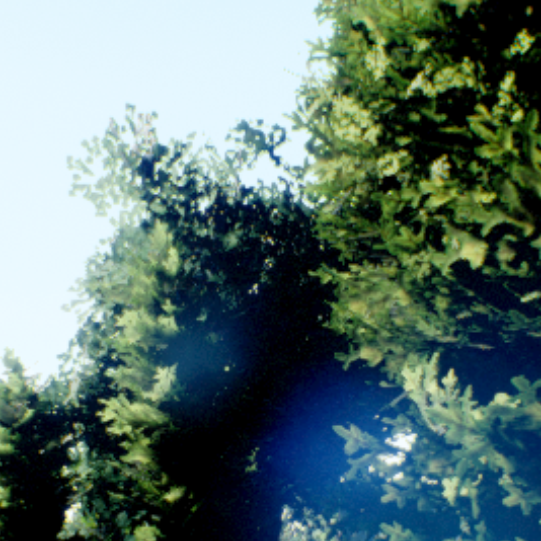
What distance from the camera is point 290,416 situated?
2989 cm

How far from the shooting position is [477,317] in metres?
15.9

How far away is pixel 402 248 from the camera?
54.4ft

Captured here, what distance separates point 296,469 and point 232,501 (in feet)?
43.4

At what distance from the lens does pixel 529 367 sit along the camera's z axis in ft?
49.9

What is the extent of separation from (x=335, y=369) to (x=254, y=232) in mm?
8488

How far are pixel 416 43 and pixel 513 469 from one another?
10.9m

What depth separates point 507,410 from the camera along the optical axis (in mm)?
11820

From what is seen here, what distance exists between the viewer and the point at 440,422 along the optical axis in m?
11.7

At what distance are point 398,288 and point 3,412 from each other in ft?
40.0

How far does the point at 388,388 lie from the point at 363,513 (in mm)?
3583

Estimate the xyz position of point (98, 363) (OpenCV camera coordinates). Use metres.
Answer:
(-8.55, 4.84, 31.64)

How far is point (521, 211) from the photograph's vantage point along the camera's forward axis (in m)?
13.3

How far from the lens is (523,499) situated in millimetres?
11423

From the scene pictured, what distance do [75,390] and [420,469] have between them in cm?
2069

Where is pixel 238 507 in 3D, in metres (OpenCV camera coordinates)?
(-0.91, 6.72, 17.21)

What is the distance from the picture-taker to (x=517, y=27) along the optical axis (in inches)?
659

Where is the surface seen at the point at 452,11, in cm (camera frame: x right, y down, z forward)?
(430, -585, 1709)
